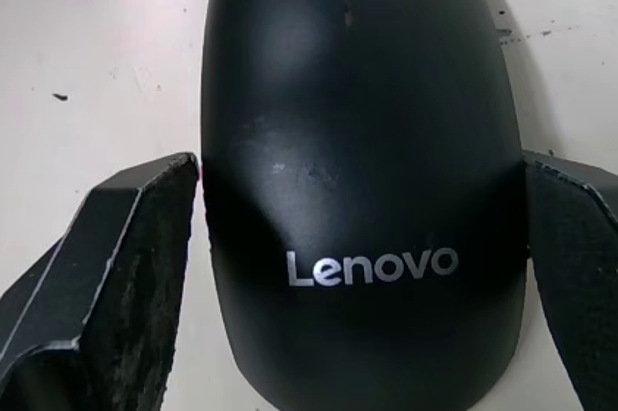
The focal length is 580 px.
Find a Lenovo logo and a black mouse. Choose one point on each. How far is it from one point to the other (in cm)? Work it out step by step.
Lenovo logo: pixel (357, 270), depth: about 8.8 cm
Black mouse: pixel (363, 173), depth: about 9.1 cm
Difference in the image plane: about 1.5 cm
Depth difference = 9.1 - 8.8 = 0.3 cm
Distance = sqrt(difference in the image plane^2 + depth difference^2) = sqrt(1.5^2 + 0.3^2) = 1.5 cm
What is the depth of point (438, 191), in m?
0.09
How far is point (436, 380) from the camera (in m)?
0.09
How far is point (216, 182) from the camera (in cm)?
10.4
